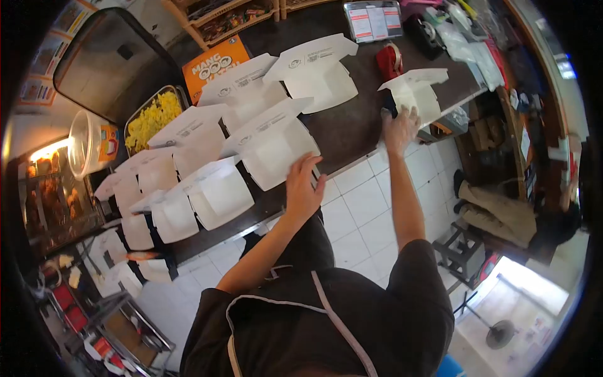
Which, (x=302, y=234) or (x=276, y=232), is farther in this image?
(x=302, y=234)

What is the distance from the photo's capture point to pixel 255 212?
0.547 metres

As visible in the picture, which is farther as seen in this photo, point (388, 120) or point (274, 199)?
point (274, 199)

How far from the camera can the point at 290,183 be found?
415 millimetres

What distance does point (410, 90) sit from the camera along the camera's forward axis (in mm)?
549

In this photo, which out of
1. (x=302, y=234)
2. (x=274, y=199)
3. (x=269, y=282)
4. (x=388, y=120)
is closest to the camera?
(x=269, y=282)

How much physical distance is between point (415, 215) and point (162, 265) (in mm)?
990

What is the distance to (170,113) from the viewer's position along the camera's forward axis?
0.506 metres

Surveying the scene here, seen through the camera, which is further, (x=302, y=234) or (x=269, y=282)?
(x=302, y=234)

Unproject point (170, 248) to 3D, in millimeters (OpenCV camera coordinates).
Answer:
(-448, 215, 525)

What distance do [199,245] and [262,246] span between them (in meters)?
0.312

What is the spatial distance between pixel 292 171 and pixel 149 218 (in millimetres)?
550

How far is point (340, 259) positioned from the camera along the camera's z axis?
1.501m

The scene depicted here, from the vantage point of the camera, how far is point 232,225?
542 mm

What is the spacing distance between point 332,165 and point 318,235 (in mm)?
263

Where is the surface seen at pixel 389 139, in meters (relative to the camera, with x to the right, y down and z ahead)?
(0.229, -0.120, 0.455)

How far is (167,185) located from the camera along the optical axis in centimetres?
61.3

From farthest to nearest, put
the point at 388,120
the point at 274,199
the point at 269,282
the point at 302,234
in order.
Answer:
the point at 302,234, the point at 274,199, the point at 388,120, the point at 269,282

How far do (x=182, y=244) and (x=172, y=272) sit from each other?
0.586ft

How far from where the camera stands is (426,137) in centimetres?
126.3

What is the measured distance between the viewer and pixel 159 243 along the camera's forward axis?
516 mm

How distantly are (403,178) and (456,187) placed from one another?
5.357 feet

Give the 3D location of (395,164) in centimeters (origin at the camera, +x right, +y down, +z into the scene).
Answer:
(23.1, -5.2, 43.1)
